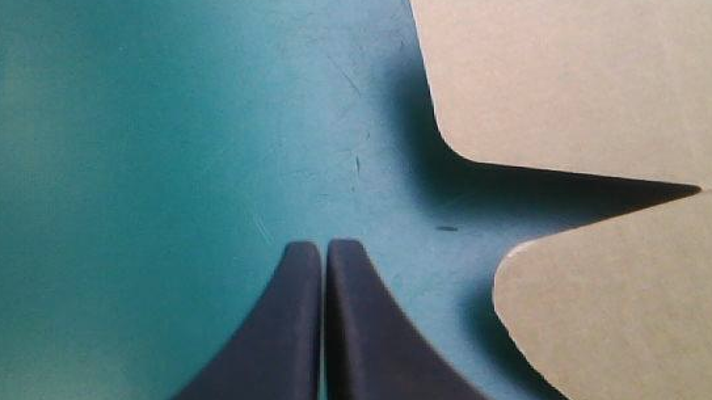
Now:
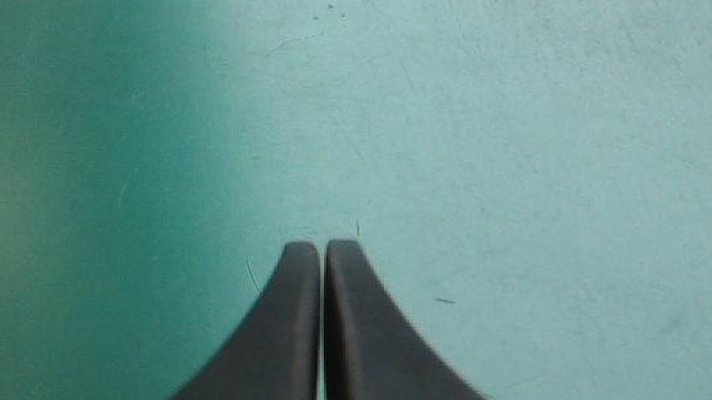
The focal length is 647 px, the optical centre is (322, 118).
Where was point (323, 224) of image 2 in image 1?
[323, 164]
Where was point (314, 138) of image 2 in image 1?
[306, 74]
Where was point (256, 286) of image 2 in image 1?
[263, 232]
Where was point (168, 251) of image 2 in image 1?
[175, 205]
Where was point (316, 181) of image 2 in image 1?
[313, 120]
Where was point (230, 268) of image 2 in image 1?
[236, 216]
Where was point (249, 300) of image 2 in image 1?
[258, 246]
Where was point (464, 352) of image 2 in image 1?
[467, 277]
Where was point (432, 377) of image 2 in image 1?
on the gripper
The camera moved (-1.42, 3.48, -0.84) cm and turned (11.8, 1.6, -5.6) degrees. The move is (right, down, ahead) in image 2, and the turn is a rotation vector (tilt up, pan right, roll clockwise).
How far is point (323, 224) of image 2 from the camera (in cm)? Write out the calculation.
Same point in image 1: (323, 164)
Lens distortion: small
Without the rotation = (323, 164) rotated by (-11.8, -1.6, 5.6) degrees = (293, 301)
Parallax in y = 301 - 224 = 77 px
Pixels from centre = 301 - 118 = 183 px
Depth = (focal length * move down - pixels from centre * move ahead) / parallax = (647 * 3.48 - 183 * (-0.84)) / 77 = (2251.56 - (-153.72)) / 77 = 2405.28 / 77 = 31.2 cm
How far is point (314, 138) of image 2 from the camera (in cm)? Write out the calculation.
Same point in image 1: (306, 74)
Lens distortion: small
Without the rotation = (306, 74) rotated by (-11.8, -1.6, 5.6) degrees = (286, 205)
Parallax in y = 205 - 138 = 67 px
Pixels from centre = 205 - 118 = 87 px
Depth = (focal length * move down - pixels from centre * move ahead) / parallax = (647 * 3.48 - 87 * (-0.84)) / 67 = (2251.56 - (-73.08)) / 67 = 2324.64 / 67 = 34.7 cm
